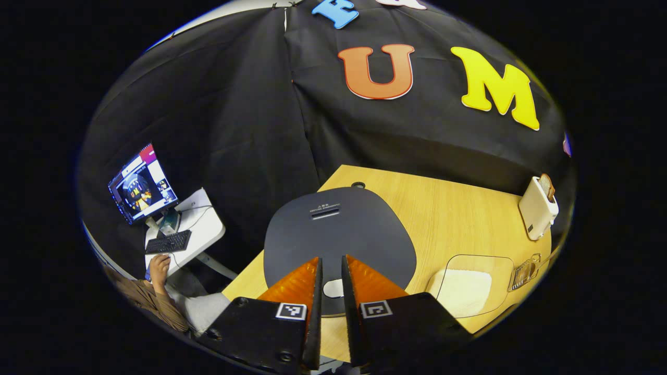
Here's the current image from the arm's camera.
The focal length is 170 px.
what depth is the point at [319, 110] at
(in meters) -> 0.654
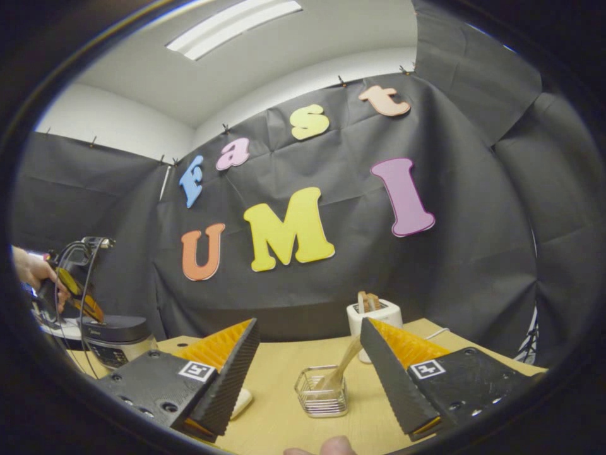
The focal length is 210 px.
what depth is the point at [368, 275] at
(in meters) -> 0.642
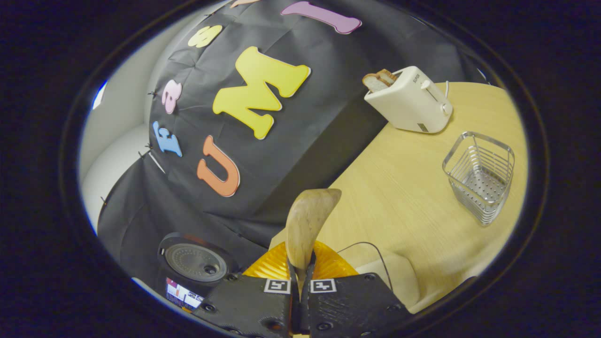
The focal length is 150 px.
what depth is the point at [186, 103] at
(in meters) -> 0.523
